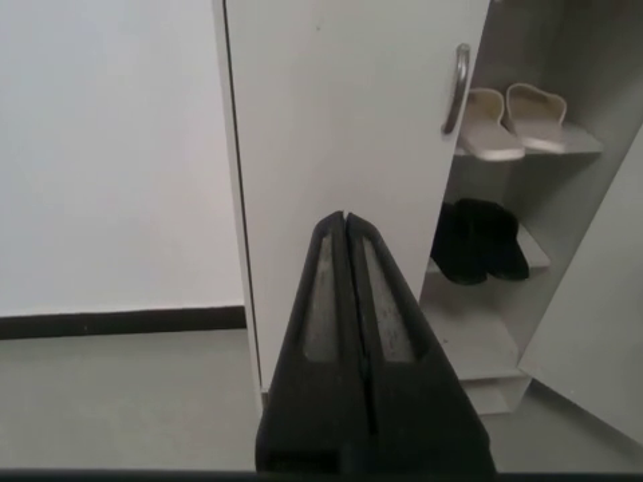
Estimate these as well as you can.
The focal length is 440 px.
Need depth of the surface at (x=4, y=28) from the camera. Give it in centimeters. 58.7
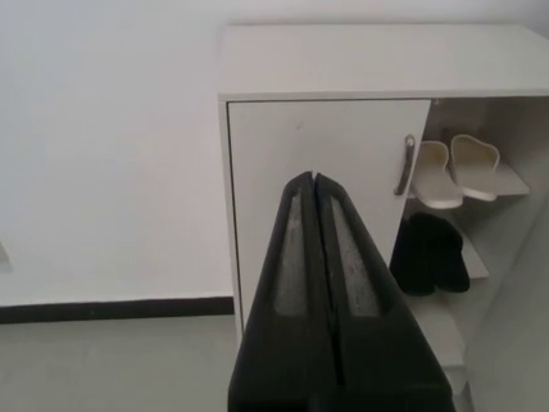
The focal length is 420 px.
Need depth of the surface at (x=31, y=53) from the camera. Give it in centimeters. 66.9
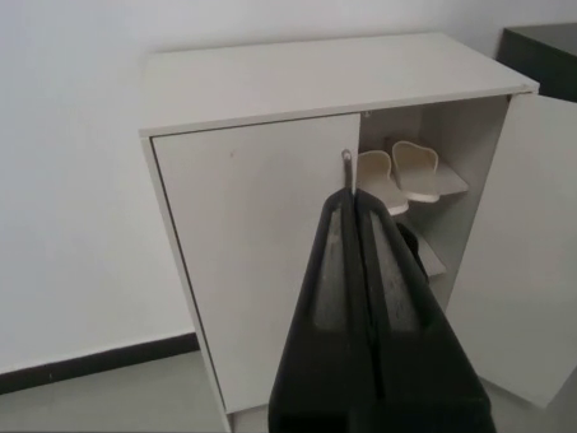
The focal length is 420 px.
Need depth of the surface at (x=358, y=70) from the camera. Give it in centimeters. 54.6
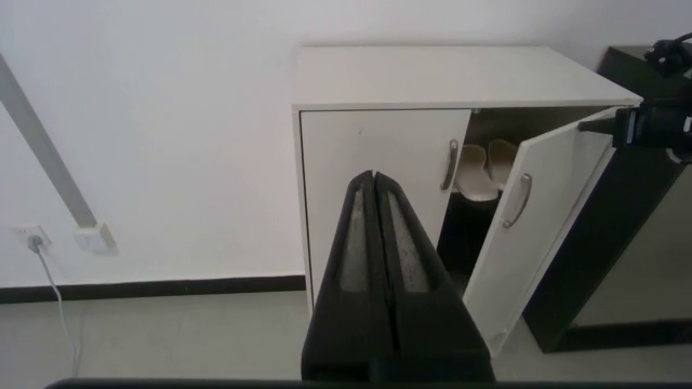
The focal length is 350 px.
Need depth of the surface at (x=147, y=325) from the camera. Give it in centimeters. 100.2
